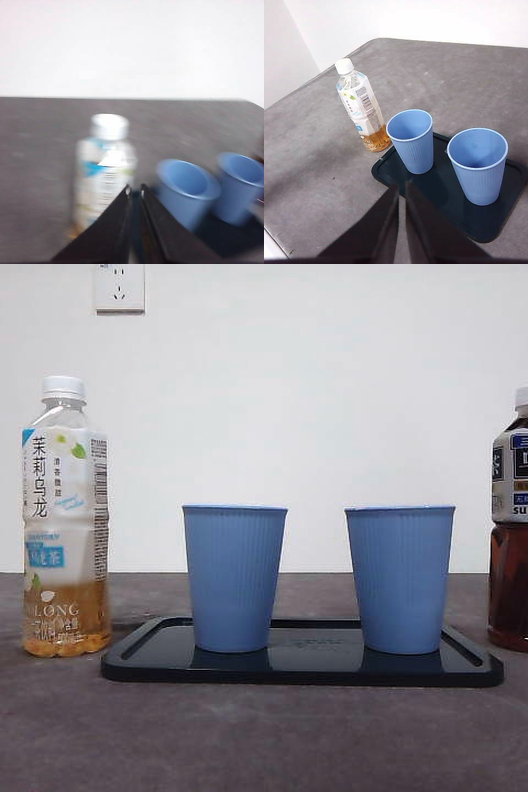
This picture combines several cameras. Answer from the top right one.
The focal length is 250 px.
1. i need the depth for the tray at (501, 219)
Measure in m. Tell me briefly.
The tray at (501, 219) appears at a camera distance of 0.378 meters.
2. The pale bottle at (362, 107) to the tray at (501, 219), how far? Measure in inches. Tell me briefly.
The Euclidean distance from the pale bottle at (362, 107) to the tray at (501, 219) measures 11.9 inches.
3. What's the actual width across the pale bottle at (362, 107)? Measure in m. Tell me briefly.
The pale bottle at (362, 107) has a width of 0.062 meters.
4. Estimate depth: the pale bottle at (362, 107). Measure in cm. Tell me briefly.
From the lens, the pale bottle at (362, 107) is about 46.8 centimeters away.
